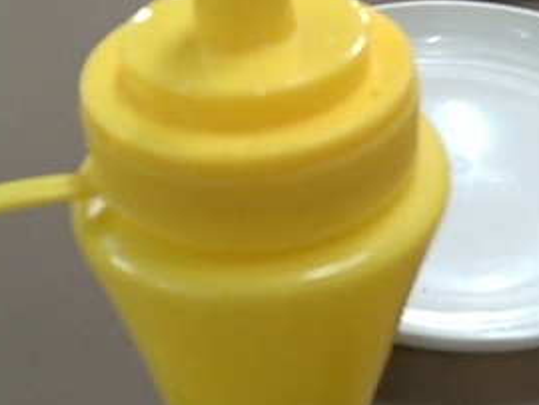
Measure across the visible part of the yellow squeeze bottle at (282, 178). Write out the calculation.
Physical size ≈ 3.8 cm
Endpoints: (92, 266), (420, 115)
Apparent size = √((420 − 92)² + (266 − 115)²) = 361 px
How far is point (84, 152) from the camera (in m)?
0.330
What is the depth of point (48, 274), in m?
0.279
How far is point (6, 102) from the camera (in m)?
0.355
